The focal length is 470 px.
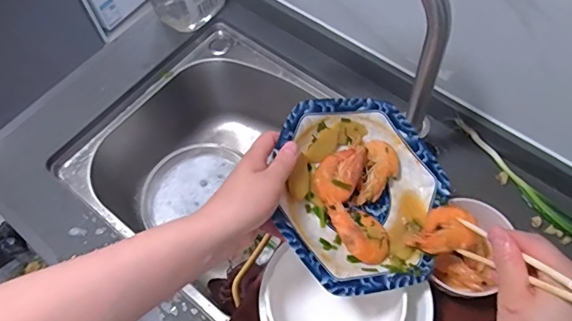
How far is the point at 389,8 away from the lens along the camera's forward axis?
3.175ft

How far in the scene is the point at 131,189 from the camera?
2.997 feet

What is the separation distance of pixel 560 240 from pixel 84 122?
0.709m

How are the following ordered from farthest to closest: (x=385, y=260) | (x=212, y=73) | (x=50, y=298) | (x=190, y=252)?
(x=212, y=73) > (x=385, y=260) > (x=190, y=252) > (x=50, y=298)

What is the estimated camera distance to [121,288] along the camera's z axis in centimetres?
37.0

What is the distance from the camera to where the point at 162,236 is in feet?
1.294

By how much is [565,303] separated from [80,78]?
0.739 metres

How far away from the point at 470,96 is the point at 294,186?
1.481 ft

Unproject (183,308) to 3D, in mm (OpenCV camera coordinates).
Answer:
(-133, 191, 610)

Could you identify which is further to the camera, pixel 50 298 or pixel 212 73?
pixel 212 73

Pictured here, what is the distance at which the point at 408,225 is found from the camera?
529 millimetres

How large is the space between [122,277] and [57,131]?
1.499 feet

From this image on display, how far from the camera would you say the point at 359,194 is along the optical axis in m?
0.517

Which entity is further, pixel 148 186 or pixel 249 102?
pixel 249 102

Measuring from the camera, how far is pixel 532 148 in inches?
25.80

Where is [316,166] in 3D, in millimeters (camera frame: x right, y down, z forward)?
(33, 7, 511)

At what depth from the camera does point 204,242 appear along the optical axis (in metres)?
0.400

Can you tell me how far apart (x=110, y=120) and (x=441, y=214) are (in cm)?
54.3

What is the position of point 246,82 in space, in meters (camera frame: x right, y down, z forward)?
(-0.074, -0.145, 0.886)

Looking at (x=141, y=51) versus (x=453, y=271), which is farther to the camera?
(x=141, y=51)

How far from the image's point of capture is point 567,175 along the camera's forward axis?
643 mm

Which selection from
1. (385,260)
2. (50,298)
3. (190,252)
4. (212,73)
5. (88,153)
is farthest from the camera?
(212,73)

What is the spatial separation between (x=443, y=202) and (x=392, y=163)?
0.242 ft
